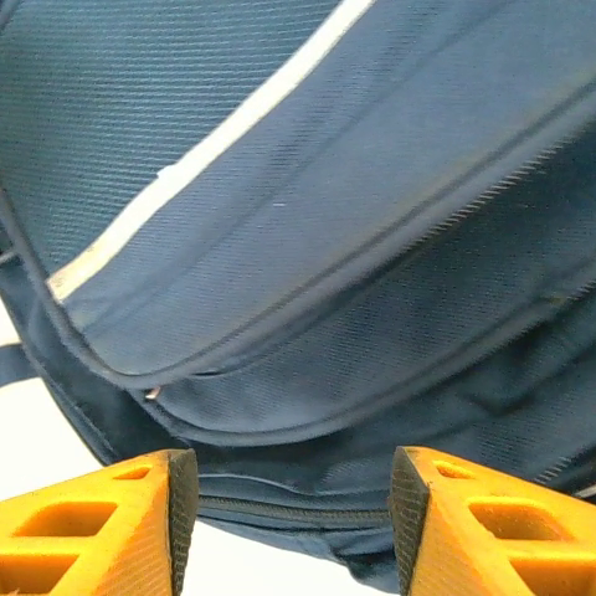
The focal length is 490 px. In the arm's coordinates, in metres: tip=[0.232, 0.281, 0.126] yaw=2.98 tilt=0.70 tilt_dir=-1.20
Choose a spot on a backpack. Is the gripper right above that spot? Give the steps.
Backpack: at (291, 239)
Where the gripper would land: (368, 441)
Error right in the image ~ -0.007 m
Error up in the image ~ 0.051 m
Image right, in the arm's axes = (cos(yaw), sin(yaw)) = (cos(2.98), sin(2.98)) = (-0.987, 0.161)
Image up, in the arm's axes = (-sin(yaw), cos(yaw)) = (-0.161, -0.987)
Move = error right * image right + error up * image up = -0.007 * (-0.987, 0.161) + 0.051 * (-0.161, -0.987) = (-0.001, -0.051) m
Target = tip + move = (0.232, 0.281) + (-0.001, -0.051) = (0.231, 0.230) m
Distance to move = sqrt((-0.001)**2 + (-0.051)**2) = 0.051 m
Lined up (within 0.02 m)? 0.051 >= 0.02, so no
